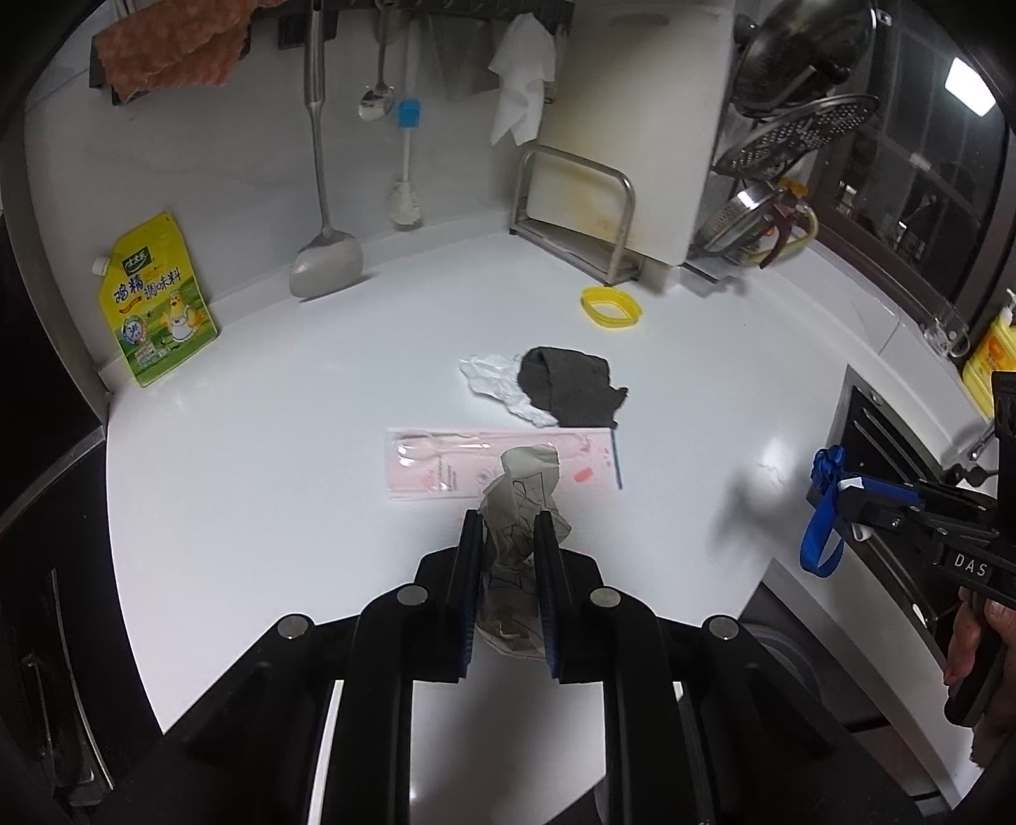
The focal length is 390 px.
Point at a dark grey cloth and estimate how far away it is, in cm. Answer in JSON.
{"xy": [562, 382], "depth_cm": 32.5}
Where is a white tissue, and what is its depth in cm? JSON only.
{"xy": [492, 376], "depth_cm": 36.0}
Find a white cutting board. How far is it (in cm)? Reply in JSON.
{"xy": [633, 127], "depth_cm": 37.0}
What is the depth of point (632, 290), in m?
0.529
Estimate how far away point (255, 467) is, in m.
0.277
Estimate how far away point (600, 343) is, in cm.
43.3
